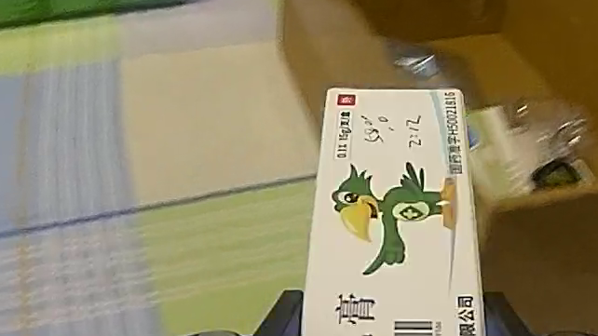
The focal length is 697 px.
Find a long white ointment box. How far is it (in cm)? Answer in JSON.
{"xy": [397, 272], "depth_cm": 14.7}
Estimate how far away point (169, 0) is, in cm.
60.0
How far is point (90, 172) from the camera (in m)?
0.426
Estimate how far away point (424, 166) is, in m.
0.170
